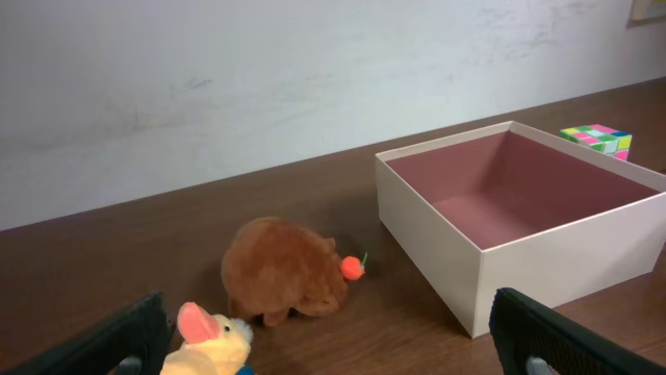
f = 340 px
To move the view from the yellow plush near <213, 352> over to the cube near <609, 141>, should the frame pan left or right?
Answer: right
Cutting the photo along a vertical line between the cube near <609, 141> and the yellow plush near <213, 352>, which half, right or left, would the cube near <609, 141> end up in?
Answer: right
Towing the cube near <609, 141> and the brown plush near <281, 260> away from the lens together, is the brown plush near <281, 260> the trailing one?
Answer: yes
